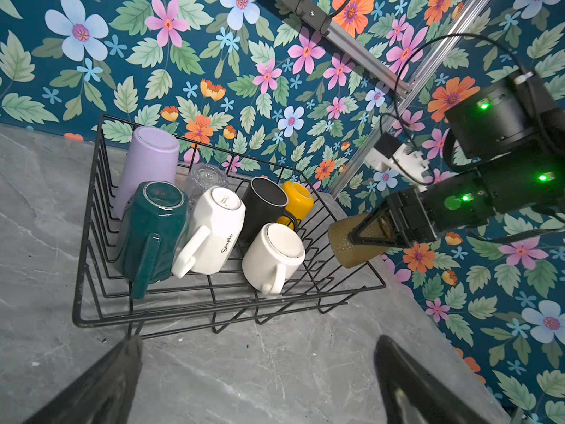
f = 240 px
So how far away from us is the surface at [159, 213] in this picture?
25.0cm
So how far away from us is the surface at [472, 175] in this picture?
28.5cm
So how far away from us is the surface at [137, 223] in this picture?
25.2cm
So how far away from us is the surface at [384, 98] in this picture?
81.2cm
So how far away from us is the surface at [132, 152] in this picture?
30.0cm
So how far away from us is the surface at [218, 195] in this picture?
32.3cm
